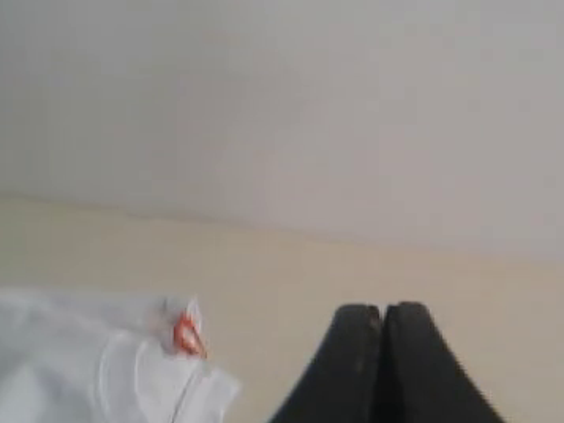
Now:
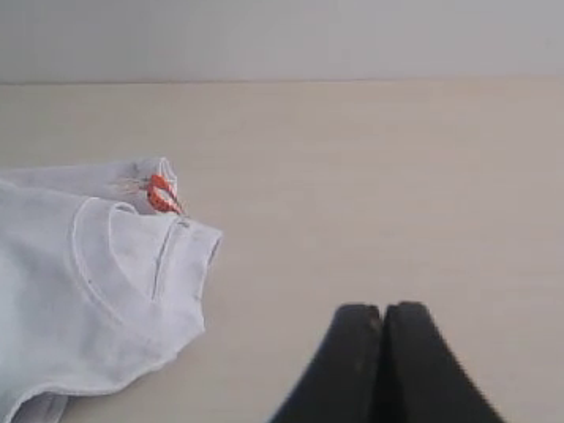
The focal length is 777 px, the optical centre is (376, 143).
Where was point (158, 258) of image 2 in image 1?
[177, 401]
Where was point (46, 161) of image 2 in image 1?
[77, 287]
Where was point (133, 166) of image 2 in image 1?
[163, 303]
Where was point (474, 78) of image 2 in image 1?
[497, 258]
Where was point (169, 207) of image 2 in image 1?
[193, 350]
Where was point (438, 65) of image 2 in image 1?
[463, 241]
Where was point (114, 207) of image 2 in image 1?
[143, 343]
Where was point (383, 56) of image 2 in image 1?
[411, 225]
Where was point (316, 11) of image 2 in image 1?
[354, 175]
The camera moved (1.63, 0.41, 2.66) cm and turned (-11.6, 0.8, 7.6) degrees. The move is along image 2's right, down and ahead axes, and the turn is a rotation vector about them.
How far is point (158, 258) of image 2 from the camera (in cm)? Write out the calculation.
Match in image 1: (177, 401)
Lens distortion: small
With the camera's turn undone = (177, 401) rotated by (11.6, -0.8, -7.6) degrees = (199, 259)
Disparity in x = 199 - 158 = 41 px
Pixels from centre = 199 - 376 = -177 px
Depth = (focal length * move right - pixels from centre * move ahead) / disparity = (777 * 1.63 - (-177) * 2.66) / 41 = (1266.51 - (-470.82)) / 41 = 1737.33 / 41 = 42.4 cm
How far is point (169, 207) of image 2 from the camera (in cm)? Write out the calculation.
Match in image 1: (193, 350)
Lens distortion: small
With the camera's turn undone = (193, 350) rotated by (11.6, -0.8, -7.6) degrees = (206, 211)
Disparity in x = 206 - 169 = 37 px
Pixels from centre = 206 - 376 = -170 px
Depth = (focal length * move right - pixels from centre * move ahead) / disparity = (777 * 1.63 - (-170) * 2.66) / 37 = (1266.51 - (-452.2)) / 37 = 1718.71 / 37 = 46.5 cm
